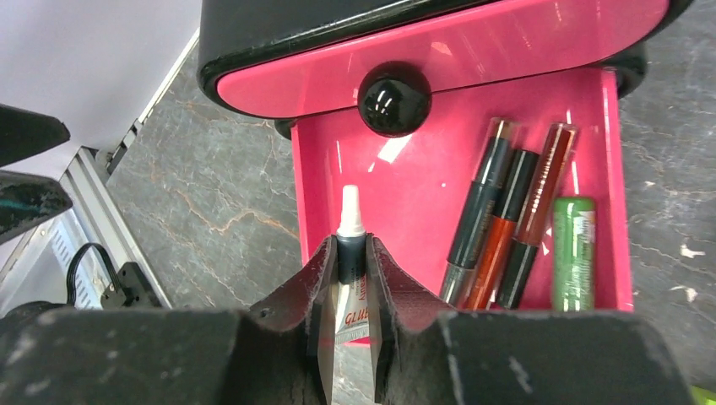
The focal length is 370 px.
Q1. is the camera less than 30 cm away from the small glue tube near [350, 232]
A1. Yes.

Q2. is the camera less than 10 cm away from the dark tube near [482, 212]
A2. No.

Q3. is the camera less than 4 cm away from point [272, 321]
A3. No.

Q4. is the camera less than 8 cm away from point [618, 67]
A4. No.

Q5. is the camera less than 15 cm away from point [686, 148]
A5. No.

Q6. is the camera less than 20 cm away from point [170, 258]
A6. No.

